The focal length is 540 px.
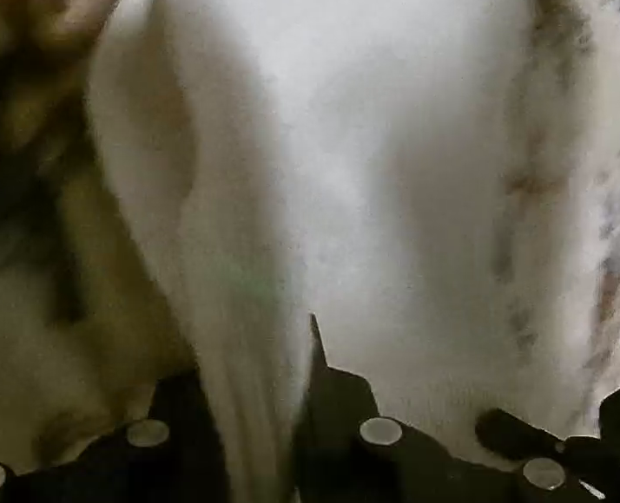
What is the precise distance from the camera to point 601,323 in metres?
0.52

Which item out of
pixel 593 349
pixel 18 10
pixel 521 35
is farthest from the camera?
pixel 593 349

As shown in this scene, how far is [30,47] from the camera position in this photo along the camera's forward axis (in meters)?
0.13

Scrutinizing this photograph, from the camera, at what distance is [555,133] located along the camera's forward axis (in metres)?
0.39

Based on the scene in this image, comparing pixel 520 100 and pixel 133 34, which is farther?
pixel 520 100

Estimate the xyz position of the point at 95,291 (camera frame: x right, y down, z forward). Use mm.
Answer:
(-67, 14, 158)

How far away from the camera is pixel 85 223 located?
0.15 metres

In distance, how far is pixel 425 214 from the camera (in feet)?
0.83

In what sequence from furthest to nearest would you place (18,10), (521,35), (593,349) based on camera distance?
(593,349)
(521,35)
(18,10)

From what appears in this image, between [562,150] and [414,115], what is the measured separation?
232 mm

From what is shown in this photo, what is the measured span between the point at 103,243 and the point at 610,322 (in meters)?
0.58

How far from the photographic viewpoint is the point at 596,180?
0.47 metres

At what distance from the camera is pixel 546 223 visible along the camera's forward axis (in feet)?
1.26

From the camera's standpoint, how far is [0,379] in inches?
5.42

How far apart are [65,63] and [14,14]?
0.075 ft

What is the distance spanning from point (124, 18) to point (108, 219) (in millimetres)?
63

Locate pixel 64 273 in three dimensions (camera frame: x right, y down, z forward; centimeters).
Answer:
(-7.4, 0.8, 15.1)

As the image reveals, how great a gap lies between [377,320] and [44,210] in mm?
146

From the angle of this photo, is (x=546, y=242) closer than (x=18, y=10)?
No

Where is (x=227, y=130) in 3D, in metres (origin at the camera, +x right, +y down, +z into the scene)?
(-0.019, -0.028, 0.120)

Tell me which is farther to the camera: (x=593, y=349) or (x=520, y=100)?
(x=593, y=349)

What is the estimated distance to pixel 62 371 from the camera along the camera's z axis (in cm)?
15.1

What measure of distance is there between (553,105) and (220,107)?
35.2 centimetres
